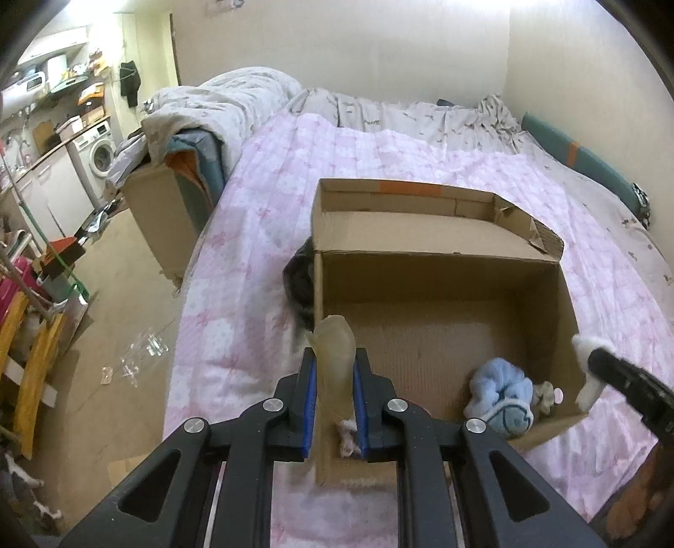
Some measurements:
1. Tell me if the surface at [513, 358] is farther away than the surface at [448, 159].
No.
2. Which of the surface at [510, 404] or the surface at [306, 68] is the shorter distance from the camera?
surface at [510, 404]
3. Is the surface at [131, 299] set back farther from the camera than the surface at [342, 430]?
Yes.
